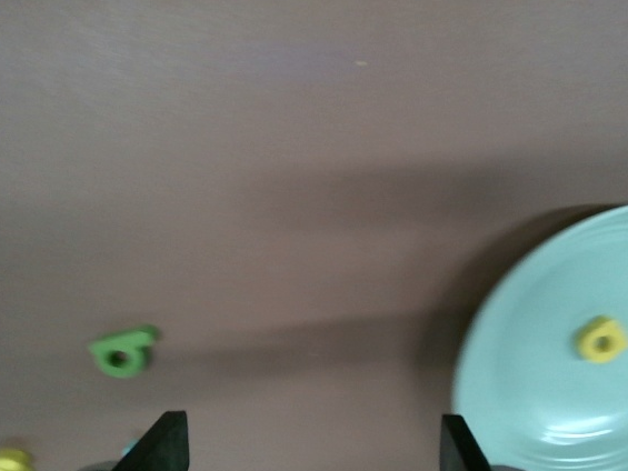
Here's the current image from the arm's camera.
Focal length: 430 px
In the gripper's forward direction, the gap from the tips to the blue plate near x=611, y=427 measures 10.1 cm.
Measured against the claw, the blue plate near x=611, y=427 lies right.
